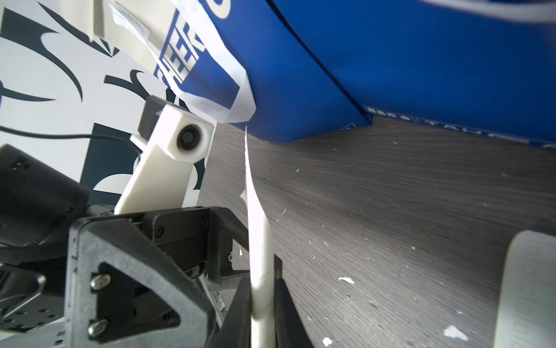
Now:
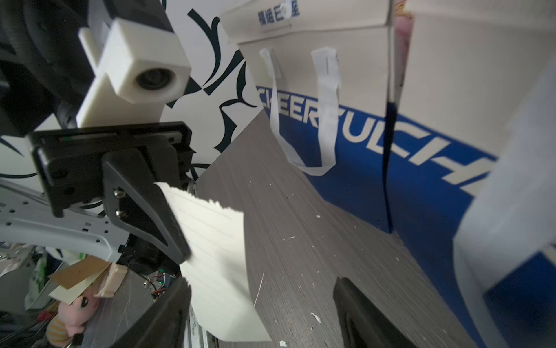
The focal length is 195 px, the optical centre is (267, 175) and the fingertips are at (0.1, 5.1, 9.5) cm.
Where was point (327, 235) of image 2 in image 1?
[314, 180]
